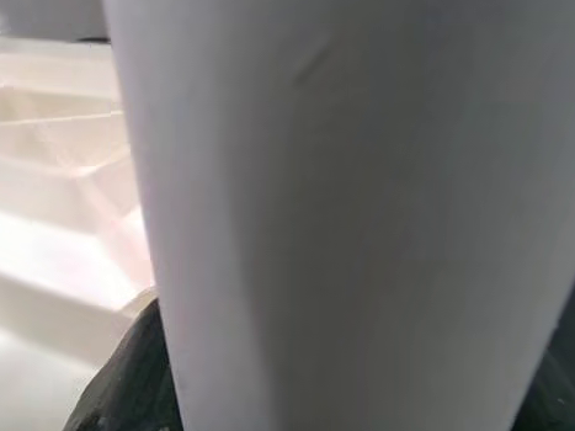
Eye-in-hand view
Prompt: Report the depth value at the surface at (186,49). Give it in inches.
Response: 2 in

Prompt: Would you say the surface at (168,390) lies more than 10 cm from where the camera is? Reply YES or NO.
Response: NO

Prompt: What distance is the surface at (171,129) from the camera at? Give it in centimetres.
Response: 5 cm

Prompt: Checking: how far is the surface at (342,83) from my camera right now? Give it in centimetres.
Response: 4 cm

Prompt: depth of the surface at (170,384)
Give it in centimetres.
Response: 6 cm

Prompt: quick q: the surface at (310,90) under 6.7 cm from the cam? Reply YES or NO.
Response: YES

